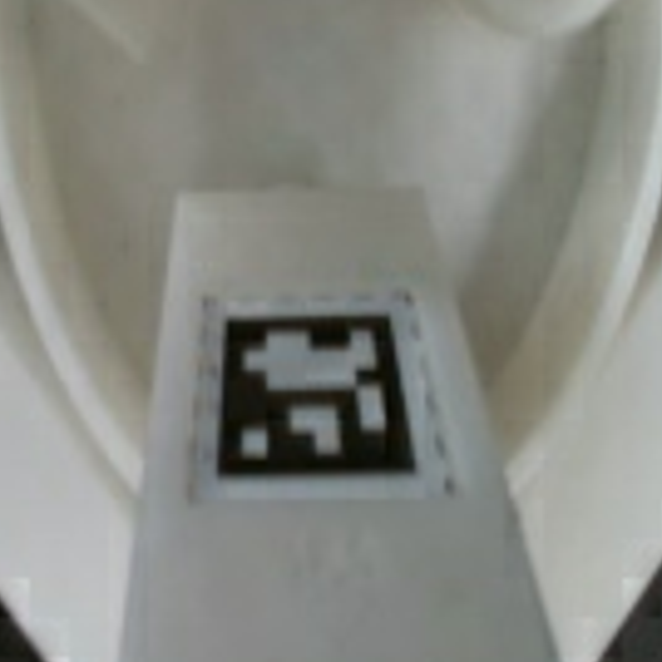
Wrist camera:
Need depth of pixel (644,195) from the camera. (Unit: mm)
118 millimeters
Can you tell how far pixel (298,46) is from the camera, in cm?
13.4 centimeters
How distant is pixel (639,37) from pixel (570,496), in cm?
4.0 centimeters
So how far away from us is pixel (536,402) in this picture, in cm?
12.6 centimeters
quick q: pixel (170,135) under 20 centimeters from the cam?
yes
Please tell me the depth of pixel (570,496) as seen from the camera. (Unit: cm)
12.5 centimeters
